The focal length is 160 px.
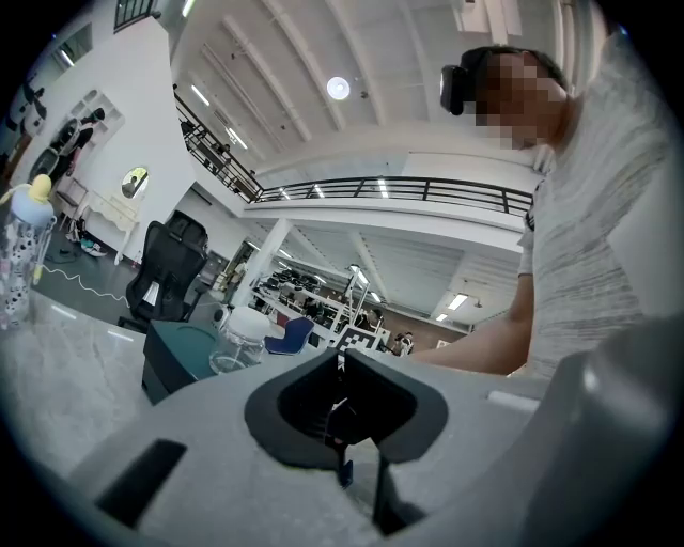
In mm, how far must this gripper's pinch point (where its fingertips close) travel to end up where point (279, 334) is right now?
2596

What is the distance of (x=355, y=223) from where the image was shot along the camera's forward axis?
244.3cm

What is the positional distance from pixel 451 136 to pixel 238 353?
5.176 meters

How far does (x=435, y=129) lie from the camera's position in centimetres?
309.8

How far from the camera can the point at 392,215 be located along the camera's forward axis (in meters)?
2.205

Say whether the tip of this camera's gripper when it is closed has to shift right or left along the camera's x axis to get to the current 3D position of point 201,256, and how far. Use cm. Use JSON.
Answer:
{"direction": "left", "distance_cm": 98.3}

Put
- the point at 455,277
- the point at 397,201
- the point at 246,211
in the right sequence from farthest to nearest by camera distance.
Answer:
the point at 246,211, the point at 455,277, the point at 397,201

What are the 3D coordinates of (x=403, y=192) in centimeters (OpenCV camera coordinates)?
(107.3, -133.8, 259.7)

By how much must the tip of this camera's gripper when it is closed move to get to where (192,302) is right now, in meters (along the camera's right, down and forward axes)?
(-1.313, 0.246, 0.991)

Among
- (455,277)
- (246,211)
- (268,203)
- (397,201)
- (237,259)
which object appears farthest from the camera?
(237,259)

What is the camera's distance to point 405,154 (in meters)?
3.464

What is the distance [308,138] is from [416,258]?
558.8 cm

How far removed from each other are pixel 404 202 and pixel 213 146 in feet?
18.279

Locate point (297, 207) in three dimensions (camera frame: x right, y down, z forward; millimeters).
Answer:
(-943, -1287, 3228)

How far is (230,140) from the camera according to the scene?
4570 mm

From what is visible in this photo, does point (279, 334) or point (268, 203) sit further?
point (268, 203)

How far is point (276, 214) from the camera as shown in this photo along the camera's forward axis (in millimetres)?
3588

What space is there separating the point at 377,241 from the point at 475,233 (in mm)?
1886

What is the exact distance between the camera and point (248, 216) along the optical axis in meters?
4.273

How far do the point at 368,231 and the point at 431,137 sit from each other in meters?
3.318

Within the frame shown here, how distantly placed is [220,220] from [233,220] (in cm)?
46.4

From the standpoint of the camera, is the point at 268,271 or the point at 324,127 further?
the point at 324,127

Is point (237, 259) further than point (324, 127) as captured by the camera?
Yes

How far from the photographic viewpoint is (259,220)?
4054mm

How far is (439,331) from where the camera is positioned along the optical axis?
5271 millimetres

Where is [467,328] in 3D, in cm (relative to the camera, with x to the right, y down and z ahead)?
(463.9, 222.6, 492.6)

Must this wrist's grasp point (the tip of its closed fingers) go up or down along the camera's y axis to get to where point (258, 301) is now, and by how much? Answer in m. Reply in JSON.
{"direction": "down", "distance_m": 0.657}
